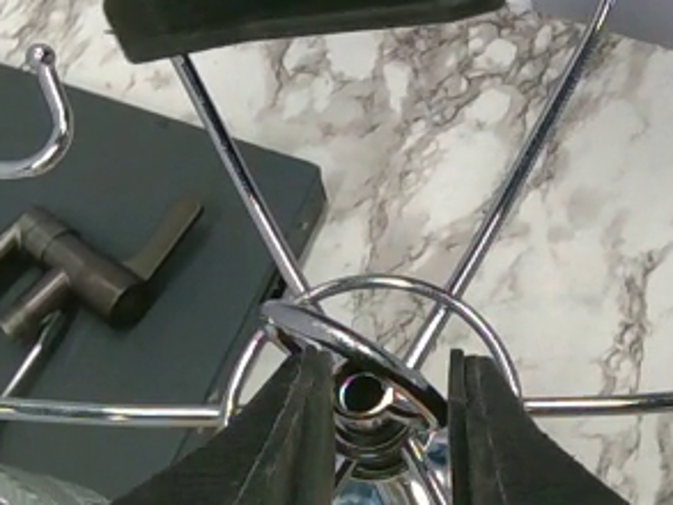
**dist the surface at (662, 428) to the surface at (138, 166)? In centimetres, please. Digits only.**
33.1

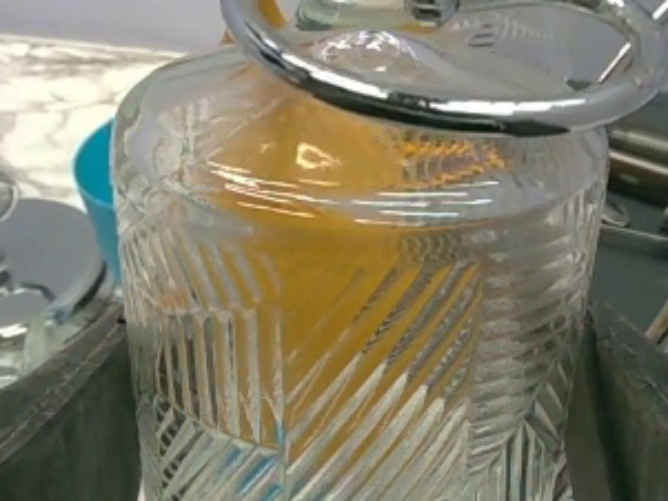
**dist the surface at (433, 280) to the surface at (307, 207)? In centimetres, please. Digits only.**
1.6

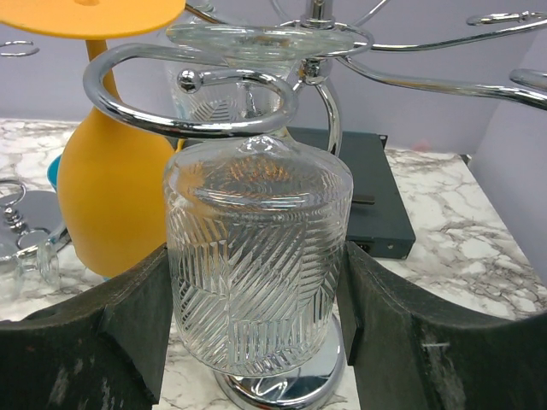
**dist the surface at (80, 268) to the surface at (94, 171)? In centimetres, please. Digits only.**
31.9

